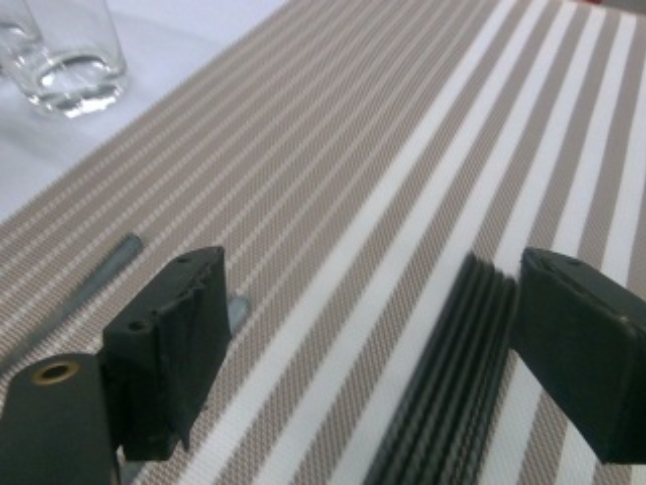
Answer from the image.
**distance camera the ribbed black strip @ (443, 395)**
6.4 inches

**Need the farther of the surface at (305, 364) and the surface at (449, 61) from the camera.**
The surface at (449, 61)

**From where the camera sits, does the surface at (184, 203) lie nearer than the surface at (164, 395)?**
No

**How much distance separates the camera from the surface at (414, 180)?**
9.2 inches

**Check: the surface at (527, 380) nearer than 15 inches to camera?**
Yes

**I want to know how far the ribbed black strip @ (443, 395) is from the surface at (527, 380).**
1.4 inches

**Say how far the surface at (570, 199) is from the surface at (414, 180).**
3.2 inches

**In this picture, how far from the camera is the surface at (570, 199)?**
8.9 inches

